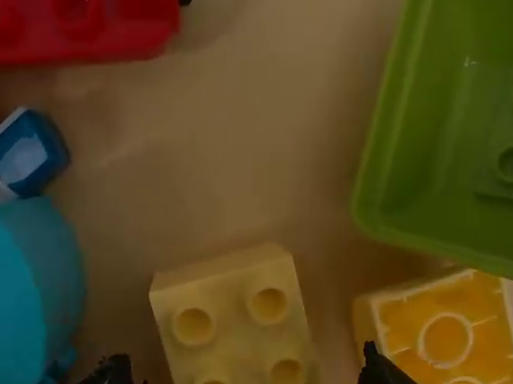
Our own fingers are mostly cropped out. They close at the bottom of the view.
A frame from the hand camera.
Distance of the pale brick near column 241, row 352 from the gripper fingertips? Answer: 0.6 cm
